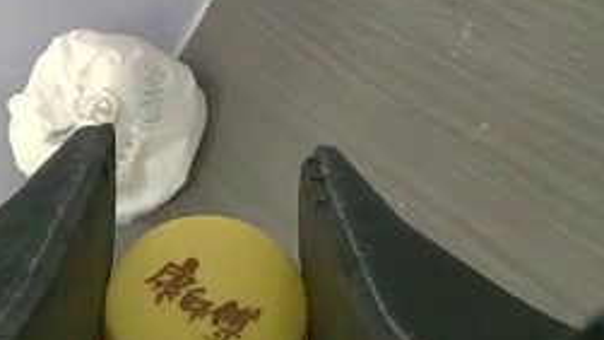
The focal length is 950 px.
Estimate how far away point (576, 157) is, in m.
0.526
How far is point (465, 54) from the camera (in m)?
0.599
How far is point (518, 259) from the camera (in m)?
0.530
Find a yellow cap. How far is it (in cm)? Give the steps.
Location: (208, 300)
Edge pixels: (107, 338), (304, 338)
Span in pixels = 304 - 107 = 197 px
Real span ≈ 2.6 cm
Depth = focal length × real span / span in pixels = 950 × 2.6 / 197 = 12.5 cm
